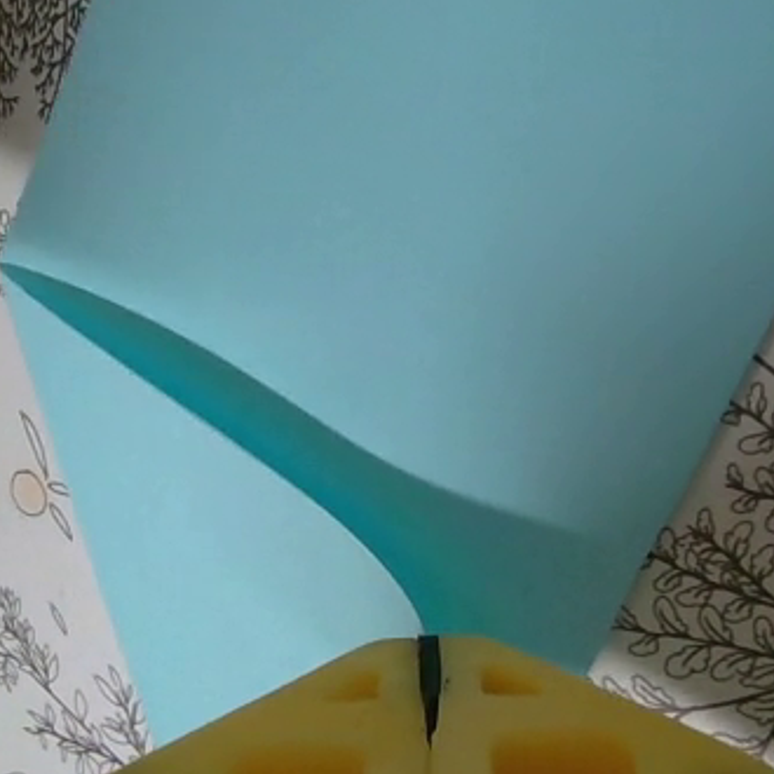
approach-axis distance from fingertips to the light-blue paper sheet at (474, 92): 0.040 m.
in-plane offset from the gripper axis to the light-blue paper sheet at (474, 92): Right 0.006 m; up 0.052 m.
